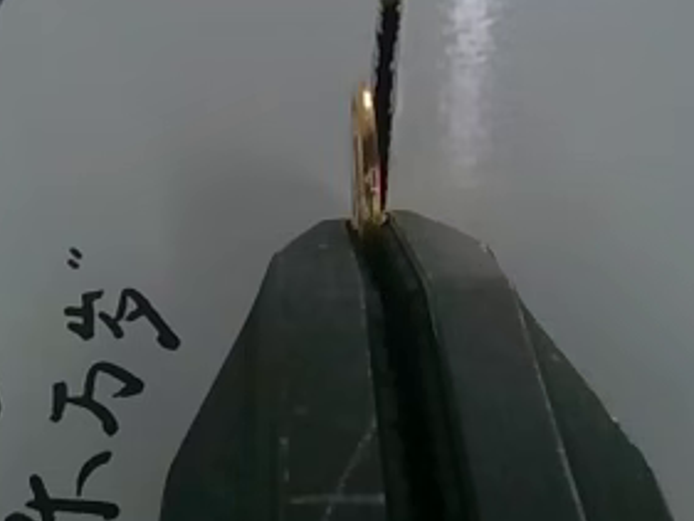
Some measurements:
* **distance between the spot at pixel (468, 55) and the thin shiny gold coin at (361, 159) (mm):** 38
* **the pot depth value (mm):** no pot visible
